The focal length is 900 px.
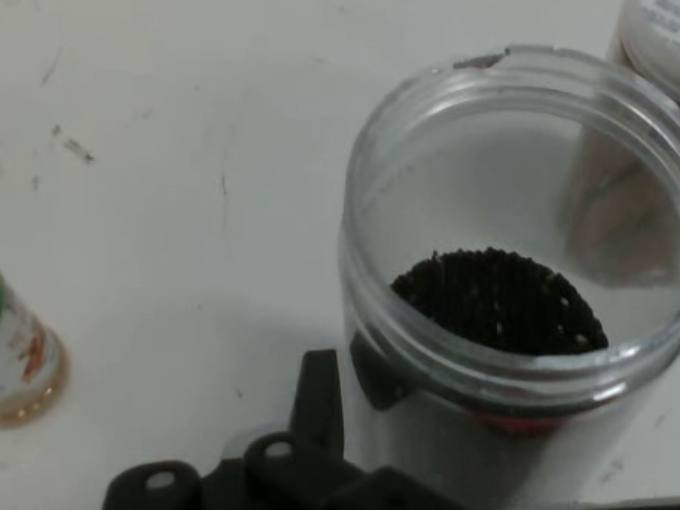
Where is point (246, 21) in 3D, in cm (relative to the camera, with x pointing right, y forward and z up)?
(-4.1, 40.0, 10.3)

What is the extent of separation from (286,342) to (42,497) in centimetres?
9.4

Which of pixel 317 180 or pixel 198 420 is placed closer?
pixel 198 420

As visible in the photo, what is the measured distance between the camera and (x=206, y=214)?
0.352 metres

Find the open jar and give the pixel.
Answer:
[531,307]

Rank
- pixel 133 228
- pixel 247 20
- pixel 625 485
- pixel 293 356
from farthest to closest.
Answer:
pixel 247 20 → pixel 133 228 → pixel 293 356 → pixel 625 485

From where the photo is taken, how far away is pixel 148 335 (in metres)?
0.328

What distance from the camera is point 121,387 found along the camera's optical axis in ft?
1.046

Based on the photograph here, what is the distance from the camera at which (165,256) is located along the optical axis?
343mm

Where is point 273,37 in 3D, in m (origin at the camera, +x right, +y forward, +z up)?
(-0.029, 0.394, 0.094)

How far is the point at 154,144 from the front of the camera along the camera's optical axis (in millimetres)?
369

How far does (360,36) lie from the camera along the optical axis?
1.291 ft

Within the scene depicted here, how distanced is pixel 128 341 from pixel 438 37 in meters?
0.184

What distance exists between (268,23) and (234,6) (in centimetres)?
1.8

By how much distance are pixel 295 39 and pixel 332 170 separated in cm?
7.0

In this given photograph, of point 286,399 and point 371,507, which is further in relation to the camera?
point 286,399

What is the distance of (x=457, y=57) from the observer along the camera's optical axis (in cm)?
38.7

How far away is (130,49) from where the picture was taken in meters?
0.394
